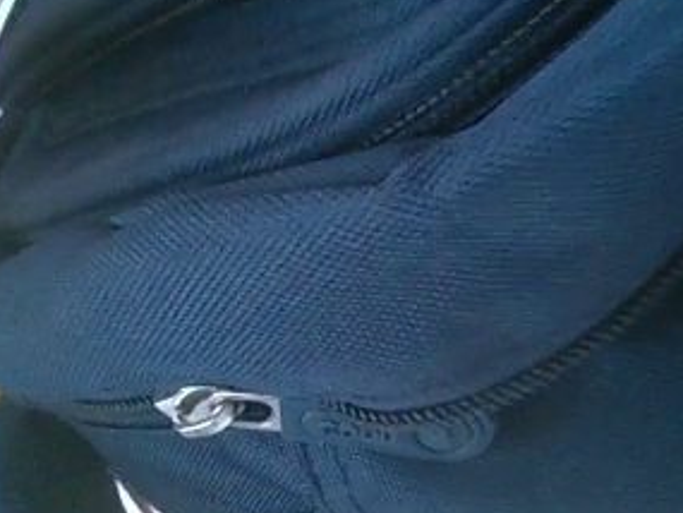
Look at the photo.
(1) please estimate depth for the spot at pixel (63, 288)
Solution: 12.0 cm
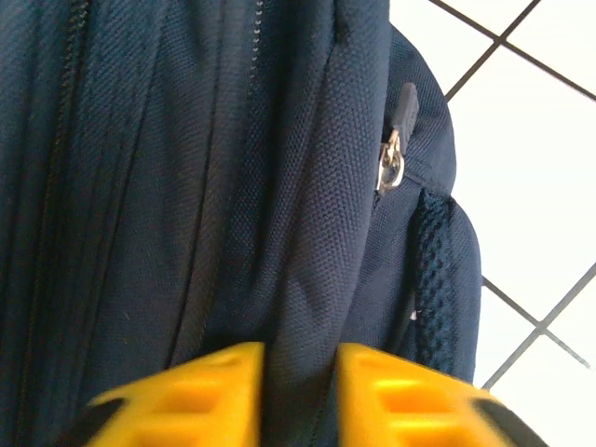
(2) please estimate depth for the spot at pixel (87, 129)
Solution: 10.0 cm
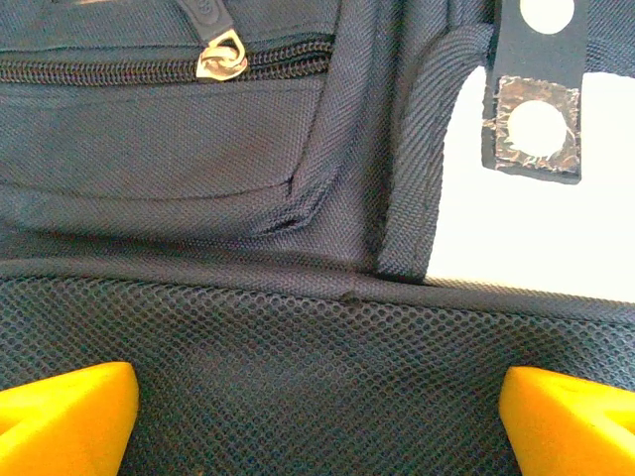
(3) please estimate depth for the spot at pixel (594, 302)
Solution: 9.1 cm
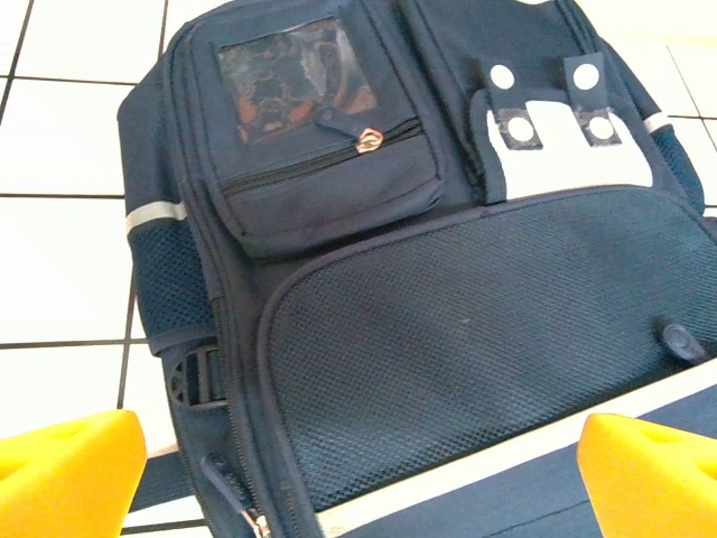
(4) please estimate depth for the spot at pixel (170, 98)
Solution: 23.7 cm
